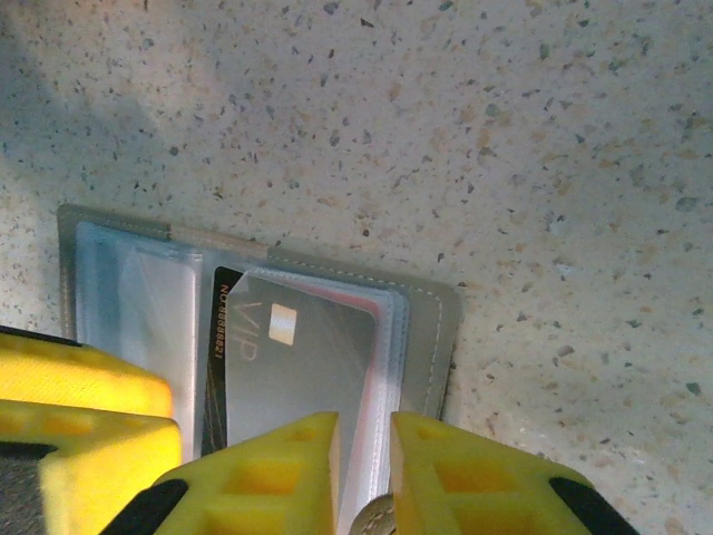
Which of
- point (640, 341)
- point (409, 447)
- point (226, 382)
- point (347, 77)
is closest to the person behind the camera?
point (409, 447)

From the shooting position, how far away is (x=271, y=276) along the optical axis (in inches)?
4.94

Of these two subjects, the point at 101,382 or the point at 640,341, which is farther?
the point at 101,382

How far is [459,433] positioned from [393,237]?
0.056 meters

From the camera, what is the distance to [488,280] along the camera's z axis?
10.9 cm

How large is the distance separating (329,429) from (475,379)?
5.0 centimetres

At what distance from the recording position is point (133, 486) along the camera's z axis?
102 mm

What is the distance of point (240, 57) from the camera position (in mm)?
131

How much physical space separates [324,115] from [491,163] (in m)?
0.048

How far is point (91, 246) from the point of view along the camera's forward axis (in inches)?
6.35

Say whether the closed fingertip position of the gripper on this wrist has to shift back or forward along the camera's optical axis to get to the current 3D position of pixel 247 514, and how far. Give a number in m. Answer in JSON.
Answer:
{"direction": "back", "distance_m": 0.035}

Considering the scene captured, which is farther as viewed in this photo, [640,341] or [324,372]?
[324,372]

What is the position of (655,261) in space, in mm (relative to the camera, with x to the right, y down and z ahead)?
(64, -2, 93)

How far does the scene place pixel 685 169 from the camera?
0.089 meters

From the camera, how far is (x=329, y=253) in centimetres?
12.8

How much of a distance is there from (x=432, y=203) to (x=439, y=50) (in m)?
0.037

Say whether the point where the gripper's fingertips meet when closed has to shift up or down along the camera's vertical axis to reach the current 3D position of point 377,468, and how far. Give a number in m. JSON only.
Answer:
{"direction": "down", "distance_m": 0.021}

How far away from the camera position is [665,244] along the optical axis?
0.092 meters

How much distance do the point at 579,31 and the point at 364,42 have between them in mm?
51

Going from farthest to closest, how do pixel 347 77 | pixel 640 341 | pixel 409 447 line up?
pixel 347 77, pixel 640 341, pixel 409 447

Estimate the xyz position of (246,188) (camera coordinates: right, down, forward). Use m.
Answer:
(-0.035, -0.026, 0.137)

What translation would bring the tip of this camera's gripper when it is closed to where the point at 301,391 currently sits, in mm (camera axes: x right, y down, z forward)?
(-18, 0, 34)

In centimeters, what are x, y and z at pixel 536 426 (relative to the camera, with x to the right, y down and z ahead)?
(4.5, 3.9, 11.0)

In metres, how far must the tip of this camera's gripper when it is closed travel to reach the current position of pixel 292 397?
0.041

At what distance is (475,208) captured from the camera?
10.8 centimetres

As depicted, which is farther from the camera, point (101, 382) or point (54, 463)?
point (101, 382)

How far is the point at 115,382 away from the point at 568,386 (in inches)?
5.09
